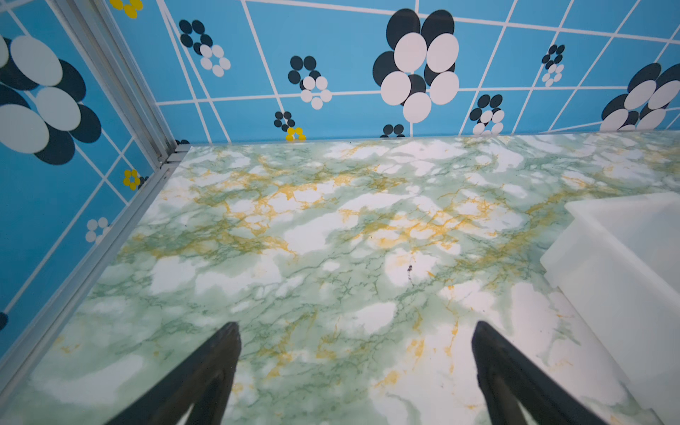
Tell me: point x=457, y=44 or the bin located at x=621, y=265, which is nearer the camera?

Comparing how far point x=457, y=44 and the bin located at x=621, y=265 are from the camera, the nearer is the bin located at x=621, y=265.

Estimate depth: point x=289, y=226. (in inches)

The camera sees point x=289, y=226 at a depth of 11.3 inches.

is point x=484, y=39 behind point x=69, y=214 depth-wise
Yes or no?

Yes.

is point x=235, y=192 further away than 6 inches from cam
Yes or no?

Yes.

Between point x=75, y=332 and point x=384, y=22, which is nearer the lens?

Looking at point x=384, y=22 and point x=75, y=332, what sits nearer the lens is point x=75, y=332.

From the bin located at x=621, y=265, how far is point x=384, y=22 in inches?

The Euclidean distance from the bin located at x=621, y=265 to point x=384, y=22 measures 14.7 inches.

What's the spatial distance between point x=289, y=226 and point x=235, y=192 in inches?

The segment joining point x=289, y=226 and point x=235, y=192 has a length of 4.1 inches.

